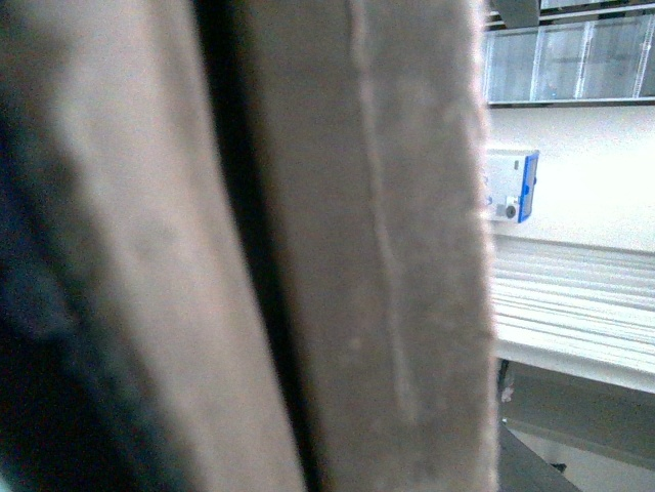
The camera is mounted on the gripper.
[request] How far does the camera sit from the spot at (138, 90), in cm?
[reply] 5.9 cm
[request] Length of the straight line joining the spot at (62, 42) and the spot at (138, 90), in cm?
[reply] 1.1 cm
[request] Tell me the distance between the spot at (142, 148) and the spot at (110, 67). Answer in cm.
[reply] 1.2 cm
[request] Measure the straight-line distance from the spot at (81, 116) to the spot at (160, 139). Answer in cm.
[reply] 1.1 cm
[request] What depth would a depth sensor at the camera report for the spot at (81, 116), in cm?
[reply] 5.7 cm
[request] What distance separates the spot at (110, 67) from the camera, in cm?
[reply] 5.7 cm
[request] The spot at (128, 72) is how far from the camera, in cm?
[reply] 5.8 cm
